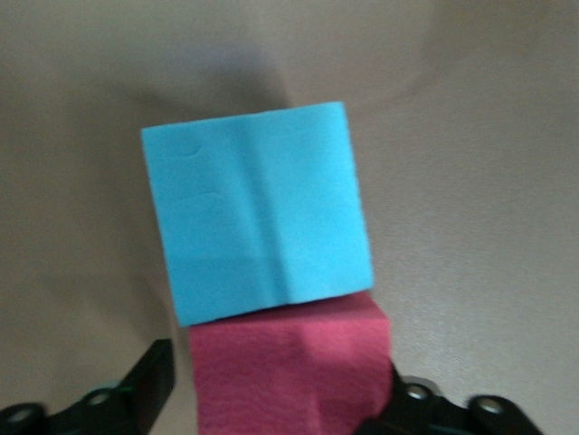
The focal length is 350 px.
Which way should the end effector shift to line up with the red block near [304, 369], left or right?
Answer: right
